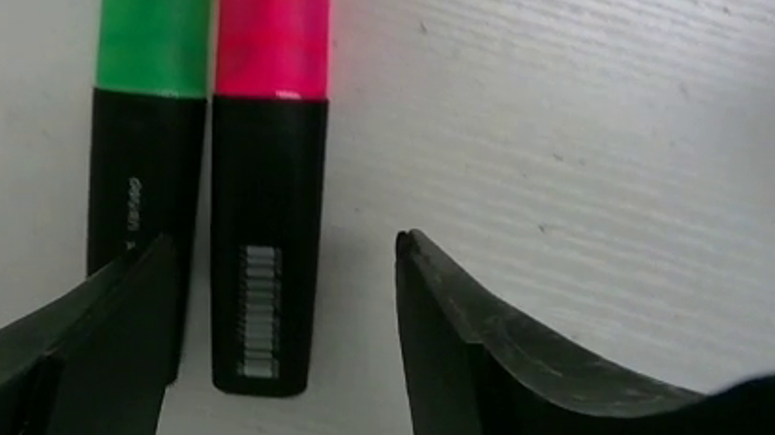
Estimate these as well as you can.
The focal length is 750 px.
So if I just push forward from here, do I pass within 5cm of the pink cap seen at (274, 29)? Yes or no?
Yes

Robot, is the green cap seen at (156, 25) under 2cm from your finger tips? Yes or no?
No

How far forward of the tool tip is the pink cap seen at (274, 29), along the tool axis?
About 4.5cm

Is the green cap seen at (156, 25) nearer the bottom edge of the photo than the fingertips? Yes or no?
No

